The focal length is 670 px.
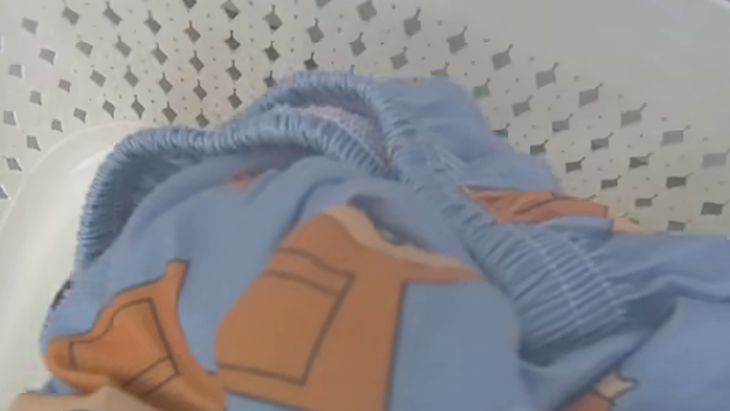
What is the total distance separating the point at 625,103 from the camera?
0.587 feet

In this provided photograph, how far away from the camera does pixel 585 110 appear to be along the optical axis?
185 mm

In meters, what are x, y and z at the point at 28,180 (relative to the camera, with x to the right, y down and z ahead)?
(-0.112, -0.009, 0.216)

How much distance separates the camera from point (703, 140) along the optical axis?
0.180 m

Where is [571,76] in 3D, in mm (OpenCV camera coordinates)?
(50, -31, 178)

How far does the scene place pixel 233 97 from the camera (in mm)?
228

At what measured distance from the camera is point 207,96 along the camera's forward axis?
8.93 inches

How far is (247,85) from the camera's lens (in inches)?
8.69

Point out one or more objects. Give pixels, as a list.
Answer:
- clothes (373, 397)

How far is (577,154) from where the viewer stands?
200mm

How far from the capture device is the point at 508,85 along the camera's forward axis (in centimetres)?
18.7
